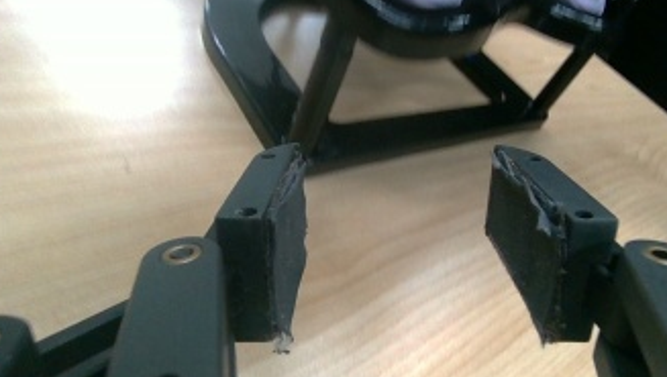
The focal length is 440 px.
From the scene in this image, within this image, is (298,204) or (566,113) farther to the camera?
(566,113)

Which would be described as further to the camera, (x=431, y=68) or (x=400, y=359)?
(x=431, y=68)

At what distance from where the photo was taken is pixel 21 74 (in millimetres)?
232

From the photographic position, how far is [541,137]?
37.5 cm

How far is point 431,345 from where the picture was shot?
0.20m

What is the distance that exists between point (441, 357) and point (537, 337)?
63mm

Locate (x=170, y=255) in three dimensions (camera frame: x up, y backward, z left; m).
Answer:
(-0.011, -0.077, 0.028)

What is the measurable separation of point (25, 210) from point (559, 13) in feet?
0.97

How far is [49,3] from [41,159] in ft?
0.42

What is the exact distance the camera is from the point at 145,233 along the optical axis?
0.641 feet

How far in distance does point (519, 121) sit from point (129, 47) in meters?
0.29

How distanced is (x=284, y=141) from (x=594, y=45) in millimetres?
217

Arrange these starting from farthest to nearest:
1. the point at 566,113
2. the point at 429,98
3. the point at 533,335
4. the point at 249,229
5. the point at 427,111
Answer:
the point at 566,113, the point at 429,98, the point at 427,111, the point at 533,335, the point at 249,229

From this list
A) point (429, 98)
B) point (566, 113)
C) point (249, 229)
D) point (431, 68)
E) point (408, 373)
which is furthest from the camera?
point (566, 113)

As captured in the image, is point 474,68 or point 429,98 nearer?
point 429,98

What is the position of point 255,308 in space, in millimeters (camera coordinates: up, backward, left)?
(-23, -84, 14)

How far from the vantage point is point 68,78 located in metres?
0.24

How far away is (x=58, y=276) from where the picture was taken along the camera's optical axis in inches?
6.79

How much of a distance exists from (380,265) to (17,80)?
20.2 centimetres

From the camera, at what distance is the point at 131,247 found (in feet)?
0.62

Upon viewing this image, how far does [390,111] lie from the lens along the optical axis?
0.32 m

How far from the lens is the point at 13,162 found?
0.20 m

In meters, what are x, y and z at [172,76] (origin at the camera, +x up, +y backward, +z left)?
(0.066, -0.268, 0.095)
